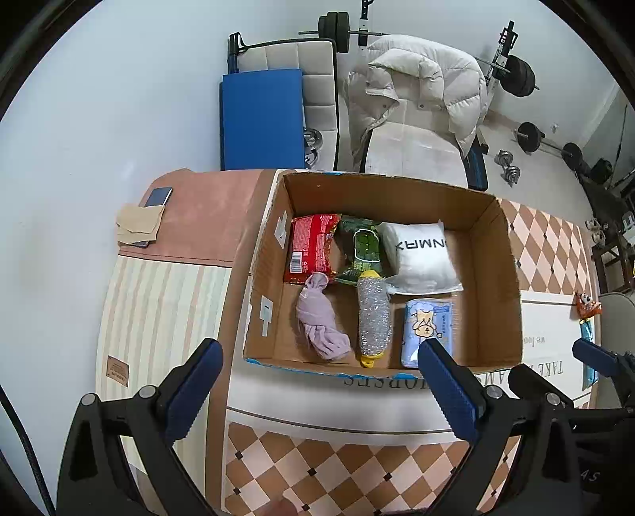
1. How far away from the viewer does the spot at pixel (514, 327) sit? Use millimeters. Reply in plain English.
The spot at pixel (514, 327) appears at a camera distance of 232 millimeters.
2. The spot at pixel (374, 457) is how far from the camera? Use millimeters. Reply in plain English.
The range from the camera to the spot at pixel (374, 457) is 280 millimeters.
3. Checking: how far is the spot at pixel (400, 172) from the spot at pixel (242, 137)? Use millimeters. Reply in plain English.
Straight-line distance, the spot at pixel (400, 172) to the spot at pixel (242, 137): 585 millimeters.
